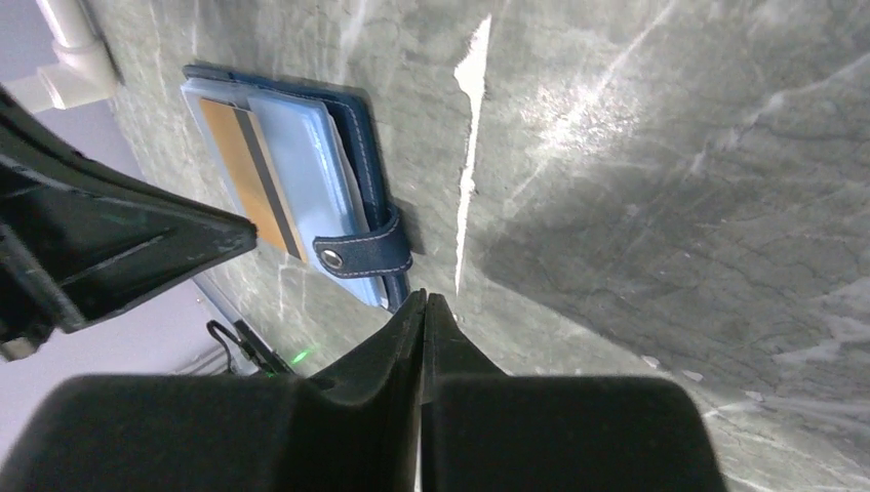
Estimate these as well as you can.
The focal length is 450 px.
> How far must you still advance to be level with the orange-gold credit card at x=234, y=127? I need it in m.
0.098 m.
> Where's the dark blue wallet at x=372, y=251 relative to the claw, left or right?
Left, that's it.
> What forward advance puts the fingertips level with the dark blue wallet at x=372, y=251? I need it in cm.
Approximately 2.7 cm.
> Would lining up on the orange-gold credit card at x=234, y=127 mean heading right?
Nope
